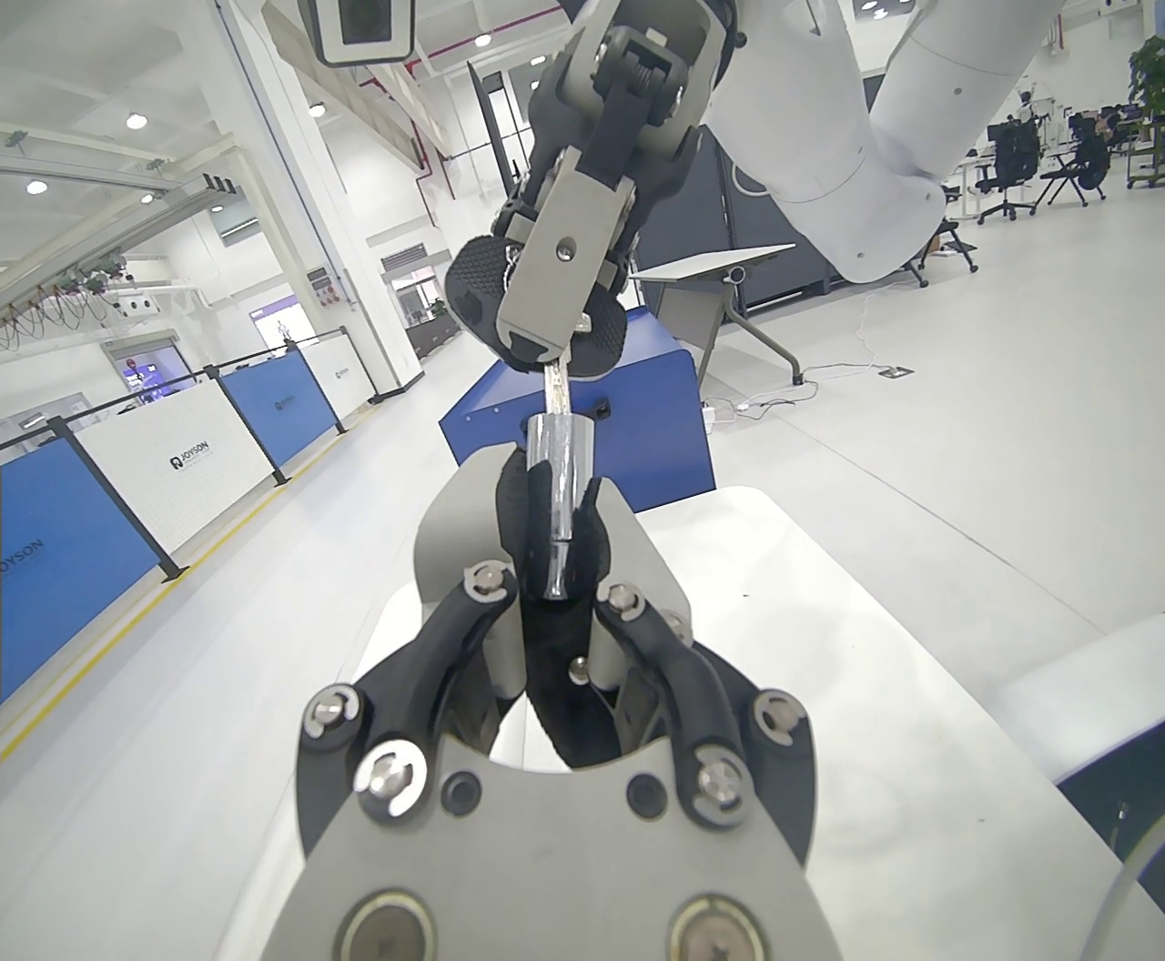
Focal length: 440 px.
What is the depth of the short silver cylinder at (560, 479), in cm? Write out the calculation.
Actual span ≈ 5.1 cm
Endpoints: (560, 413), (560, 599)
Span in pixels = 599 - 413 = 186 px
Distance from the camera = focal length · actual span / span in pixels = 440 · 5.1 / 186 = 12.1 cm
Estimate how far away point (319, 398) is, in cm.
495.5
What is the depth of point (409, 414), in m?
5.00
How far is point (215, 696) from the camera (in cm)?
159.9
